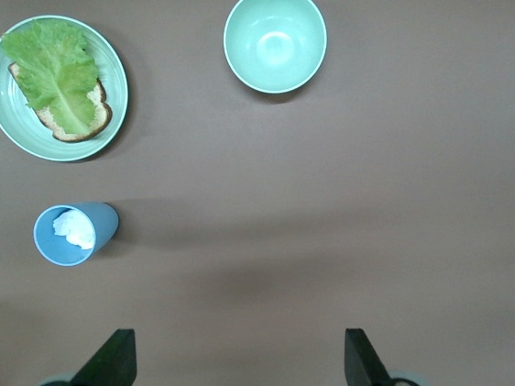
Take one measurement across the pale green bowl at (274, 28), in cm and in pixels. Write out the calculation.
Physical size ≈ 13.7 cm
Edges: (224, 39), (326, 39)
Size in the image = 326 - 224 = 102 px
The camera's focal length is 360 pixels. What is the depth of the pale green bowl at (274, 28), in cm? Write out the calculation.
Depth = focal length · physical size / size in the image = 360 · 13.7 / 102 = 48.4 cm
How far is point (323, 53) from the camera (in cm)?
46.7
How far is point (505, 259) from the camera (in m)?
0.565
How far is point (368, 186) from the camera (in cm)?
54.7
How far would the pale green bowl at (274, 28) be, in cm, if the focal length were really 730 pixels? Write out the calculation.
Depth = focal length · physical size / size in the image = 730 · 13.7 / 102 = 98.0 cm
